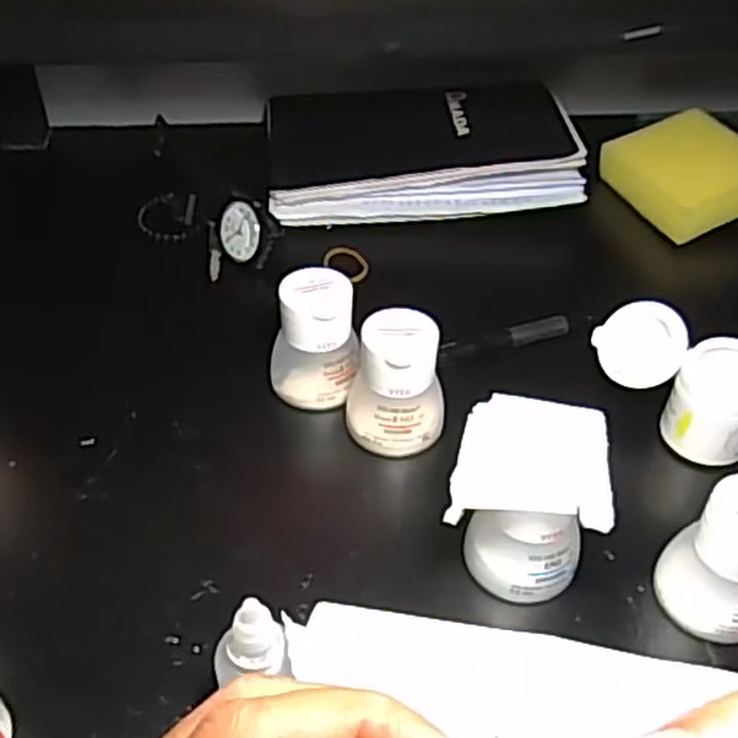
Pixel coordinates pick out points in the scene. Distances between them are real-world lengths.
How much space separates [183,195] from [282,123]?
114 millimetres

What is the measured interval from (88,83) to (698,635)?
56.8cm

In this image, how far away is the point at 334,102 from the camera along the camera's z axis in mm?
653

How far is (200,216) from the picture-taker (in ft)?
1.827

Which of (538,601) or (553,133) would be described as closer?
(538,601)

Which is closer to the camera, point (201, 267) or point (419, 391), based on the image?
point (419, 391)

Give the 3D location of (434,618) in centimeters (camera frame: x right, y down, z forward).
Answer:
(2.9, 10.9, 36.0)

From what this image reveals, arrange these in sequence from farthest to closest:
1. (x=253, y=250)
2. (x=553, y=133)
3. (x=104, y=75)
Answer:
1. (x=104, y=75)
2. (x=553, y=133)
3. (x=253, y=250)

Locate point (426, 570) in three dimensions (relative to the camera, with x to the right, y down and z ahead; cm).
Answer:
(2.6, 9.2, 37.9)

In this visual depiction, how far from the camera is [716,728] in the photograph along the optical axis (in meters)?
0.135

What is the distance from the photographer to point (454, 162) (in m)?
0.573

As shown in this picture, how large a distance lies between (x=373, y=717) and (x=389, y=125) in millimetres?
537

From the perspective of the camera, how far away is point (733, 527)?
0.325 m

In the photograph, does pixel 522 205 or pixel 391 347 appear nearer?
pixel 391 347

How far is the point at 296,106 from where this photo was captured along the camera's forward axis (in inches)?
25.62

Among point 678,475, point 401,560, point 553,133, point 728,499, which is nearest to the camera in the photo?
point 728,499

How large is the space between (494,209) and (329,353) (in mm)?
198

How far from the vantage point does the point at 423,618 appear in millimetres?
358

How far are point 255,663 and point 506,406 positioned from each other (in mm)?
148

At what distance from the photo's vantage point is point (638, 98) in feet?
2.385

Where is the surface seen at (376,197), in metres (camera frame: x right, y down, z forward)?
(0.005, -0.113, 0.564)

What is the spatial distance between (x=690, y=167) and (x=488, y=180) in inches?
5.18

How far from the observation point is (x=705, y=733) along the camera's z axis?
0.135m
